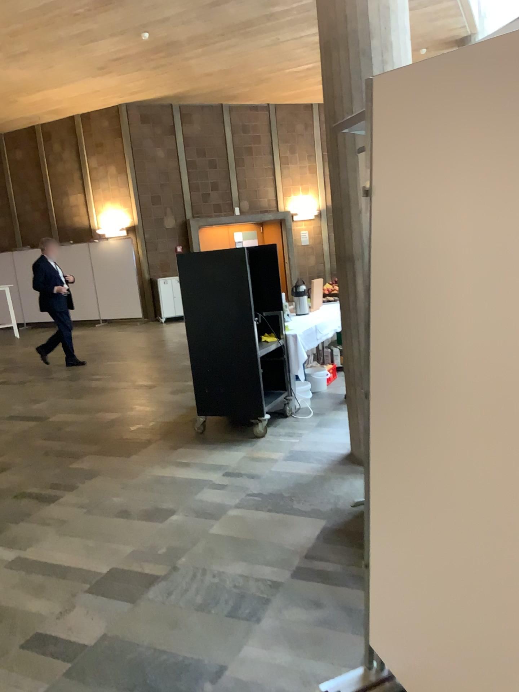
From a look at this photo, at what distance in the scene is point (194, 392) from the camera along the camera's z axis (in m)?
4.85

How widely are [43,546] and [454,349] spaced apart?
8.98 ft

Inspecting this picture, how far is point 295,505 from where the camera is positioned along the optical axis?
3369mm

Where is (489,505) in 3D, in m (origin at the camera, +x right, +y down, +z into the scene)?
(0.52, 0.37, 1.32)

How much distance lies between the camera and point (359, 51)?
10.6 feet

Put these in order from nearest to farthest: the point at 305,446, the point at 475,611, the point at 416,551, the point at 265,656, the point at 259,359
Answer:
1. the point at 475,611
2. the point at 416,551
3. the point at 265,656
4. the point at 305,446
5. the point at 259,359

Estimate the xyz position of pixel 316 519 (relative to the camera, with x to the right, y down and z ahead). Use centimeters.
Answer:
(31, 97, 319)

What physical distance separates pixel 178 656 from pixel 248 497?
4.52 ft

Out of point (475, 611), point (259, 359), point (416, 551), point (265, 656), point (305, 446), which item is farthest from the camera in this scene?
point (259, 359)

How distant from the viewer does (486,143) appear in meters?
1.17

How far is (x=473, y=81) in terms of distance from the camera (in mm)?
1183

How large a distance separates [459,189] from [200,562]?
2266 mm

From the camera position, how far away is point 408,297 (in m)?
1.49

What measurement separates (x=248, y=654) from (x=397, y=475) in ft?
3.46

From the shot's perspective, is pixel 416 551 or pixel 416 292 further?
pixel 416 551

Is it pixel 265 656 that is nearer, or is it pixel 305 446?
pixel 265 656

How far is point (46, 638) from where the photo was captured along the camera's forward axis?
242 cm

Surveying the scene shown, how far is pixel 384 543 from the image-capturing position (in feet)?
5.82

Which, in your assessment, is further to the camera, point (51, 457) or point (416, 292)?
point (51, 457)

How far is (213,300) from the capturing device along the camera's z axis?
4.53 m

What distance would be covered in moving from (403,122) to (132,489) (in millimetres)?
3095

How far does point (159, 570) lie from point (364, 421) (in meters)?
1.61

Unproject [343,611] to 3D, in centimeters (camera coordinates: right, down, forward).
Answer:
(34, 110, 238)
